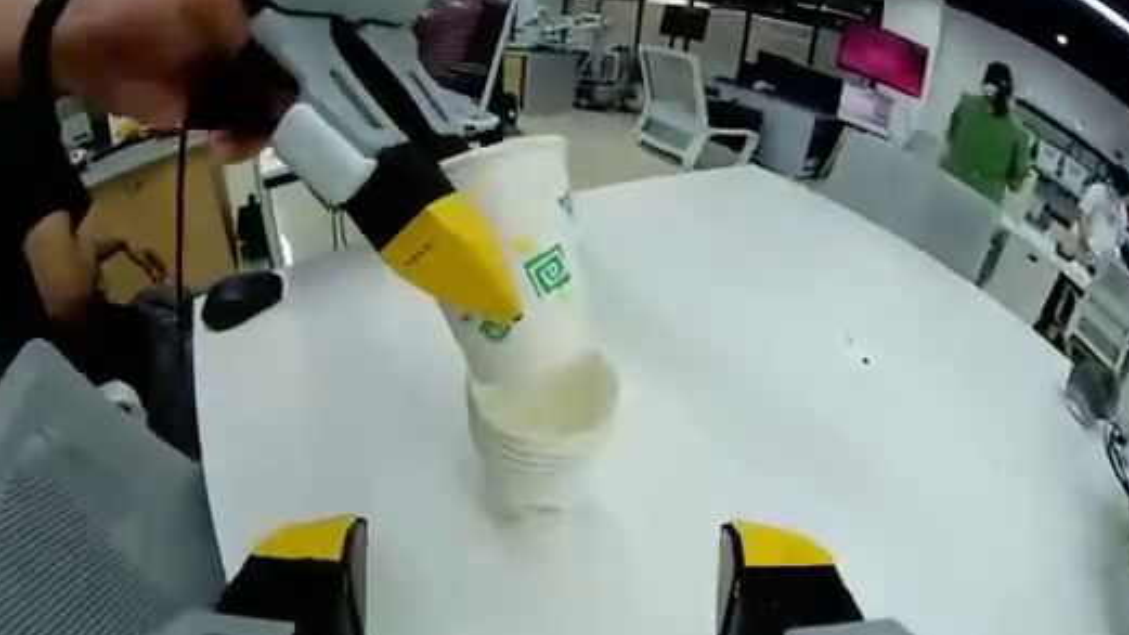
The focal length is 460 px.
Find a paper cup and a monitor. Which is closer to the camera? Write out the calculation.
Paper cup: at (540, 430), depth ≈ 19.2 cm
Monitor: at (462, 29), depth ≈ 49.7 cm
Depths: 19.2 < 49.7
Closer: paper cup
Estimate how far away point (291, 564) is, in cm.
7.2
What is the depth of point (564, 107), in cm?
475.8
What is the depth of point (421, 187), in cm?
13.0
